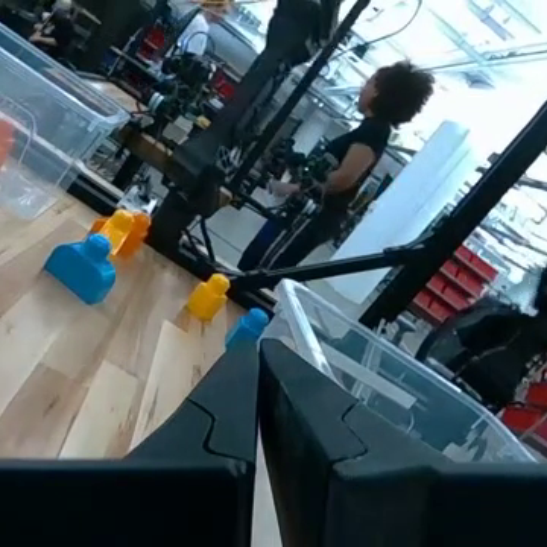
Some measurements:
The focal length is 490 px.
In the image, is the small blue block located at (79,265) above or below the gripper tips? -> The small blue block located at (79,265) appears above the gripper tips in the image.
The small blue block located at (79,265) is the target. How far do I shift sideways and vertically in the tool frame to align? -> It's 14.7 cm left and 10.0 cm down in the gripper's frame.
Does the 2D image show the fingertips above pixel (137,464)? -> Yes.
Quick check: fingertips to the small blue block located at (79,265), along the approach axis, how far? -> 36.9 cm ahead.
